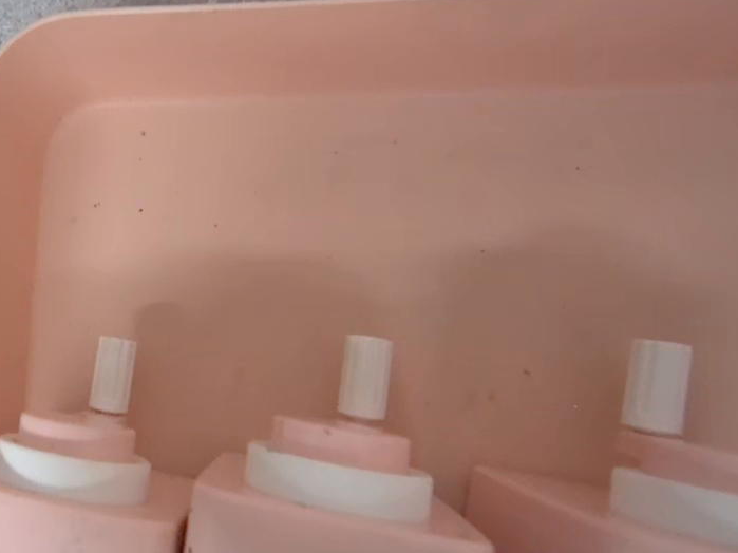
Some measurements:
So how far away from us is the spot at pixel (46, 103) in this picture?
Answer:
From the lens, the spot at pixel (46, 103) is about 200 millimeters away.
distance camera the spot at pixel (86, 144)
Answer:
The spot at pixel (86, 144) is at a depth of 212 millimeters.
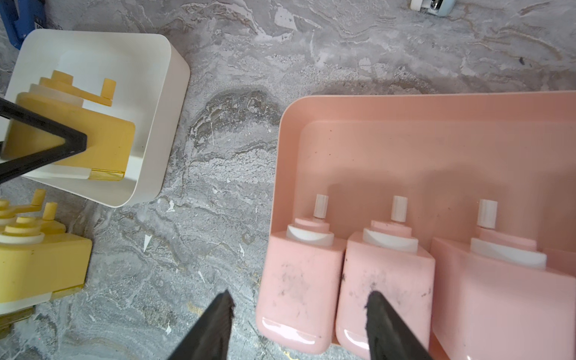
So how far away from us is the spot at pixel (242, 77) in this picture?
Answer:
From the lens, the spot at pixel (242, 77) is about 293 millimeters away.
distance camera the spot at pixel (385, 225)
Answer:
The spot at pixel (385, 225) is at a depth of 163 millimeters.
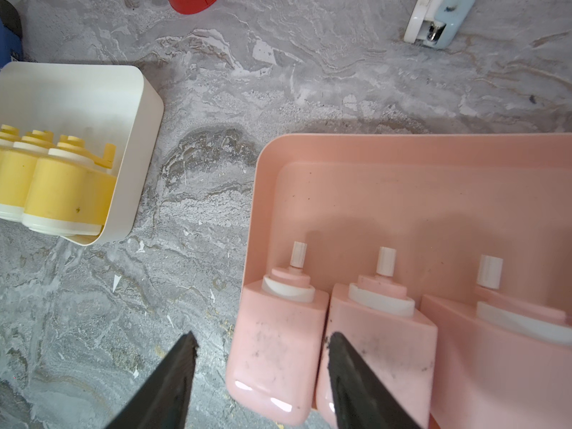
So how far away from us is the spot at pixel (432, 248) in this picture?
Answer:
From the lens, the spot at pixel (432, 248) is about 202 millimeters away.
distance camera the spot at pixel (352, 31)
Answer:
The spot at pixel (352, 31) is at a depth of 240 millimeters.
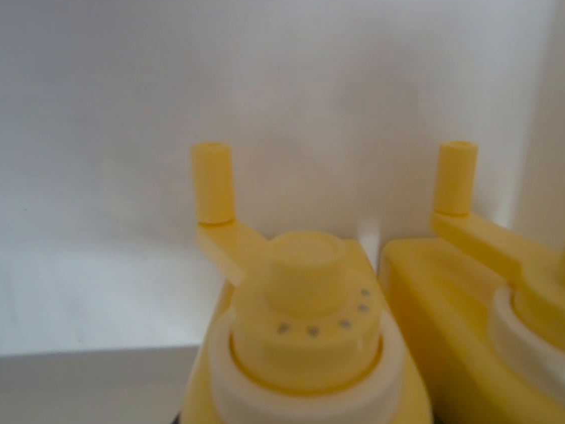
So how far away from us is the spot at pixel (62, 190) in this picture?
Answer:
From the lens, the spot at pixel (62, 190) is about 117 millimeters away.
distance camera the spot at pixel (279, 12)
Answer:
The spot at pixel (279, 12) is at a depth of 99 millimeters.
